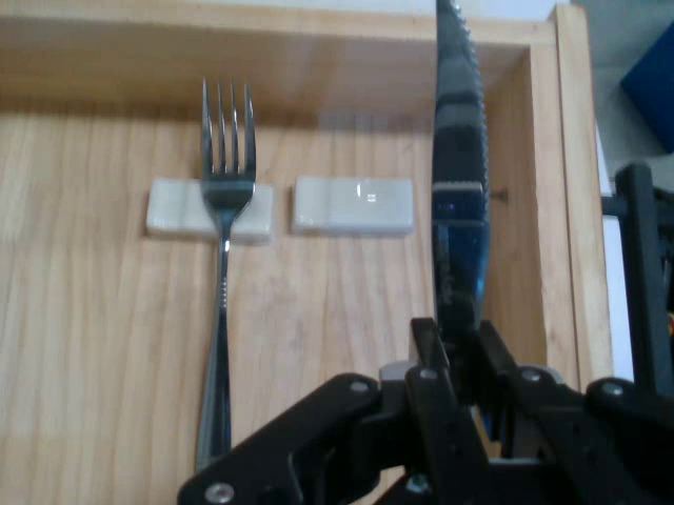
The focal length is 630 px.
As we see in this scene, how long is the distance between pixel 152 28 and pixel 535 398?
0.288 metres

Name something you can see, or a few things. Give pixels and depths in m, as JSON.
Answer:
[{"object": "blade", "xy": [460, 201], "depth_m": 0.172}]

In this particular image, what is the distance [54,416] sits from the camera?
36.5cm

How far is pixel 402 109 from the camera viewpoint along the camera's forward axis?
1.358 feet

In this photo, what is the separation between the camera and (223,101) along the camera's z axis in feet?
1.305

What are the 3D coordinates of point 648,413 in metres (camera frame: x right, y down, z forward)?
(0.061, 0.032, 0.126)

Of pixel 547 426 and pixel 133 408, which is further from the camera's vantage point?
pixel 133 408

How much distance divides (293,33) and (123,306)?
187mm

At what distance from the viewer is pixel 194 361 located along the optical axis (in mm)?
377

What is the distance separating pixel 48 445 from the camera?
0.362 meters

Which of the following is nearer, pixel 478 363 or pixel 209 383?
pixel 478 363

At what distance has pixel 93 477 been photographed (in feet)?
1.178

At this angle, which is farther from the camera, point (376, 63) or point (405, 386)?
point (376, 63)

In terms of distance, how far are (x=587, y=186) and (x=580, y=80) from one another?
2.31 inches

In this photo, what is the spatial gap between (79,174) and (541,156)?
27.6cm

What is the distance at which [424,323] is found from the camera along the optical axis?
178mm

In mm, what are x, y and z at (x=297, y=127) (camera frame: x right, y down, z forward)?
(-27, -82, 418)

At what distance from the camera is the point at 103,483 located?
0.359 meters
